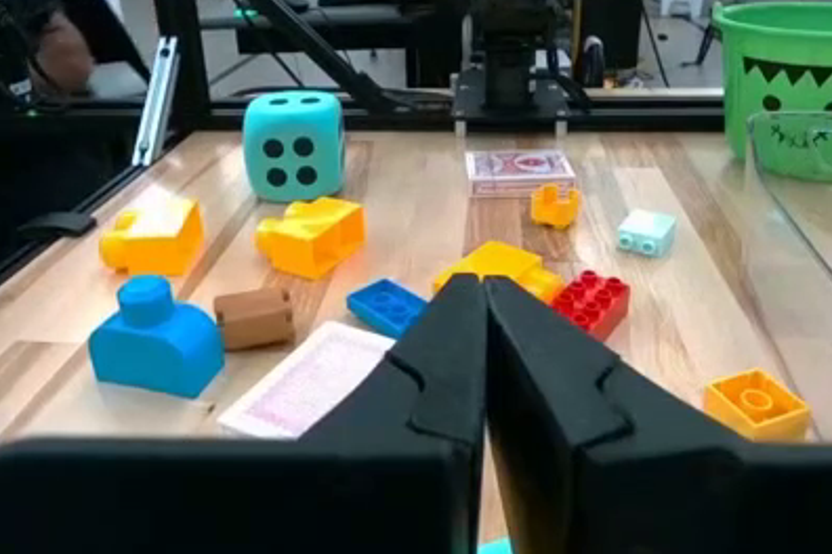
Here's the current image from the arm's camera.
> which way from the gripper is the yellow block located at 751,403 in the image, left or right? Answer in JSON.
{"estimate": "right"}
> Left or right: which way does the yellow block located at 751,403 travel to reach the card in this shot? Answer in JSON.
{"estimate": "left"}
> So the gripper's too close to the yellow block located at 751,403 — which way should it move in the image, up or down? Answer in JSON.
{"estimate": "up"}
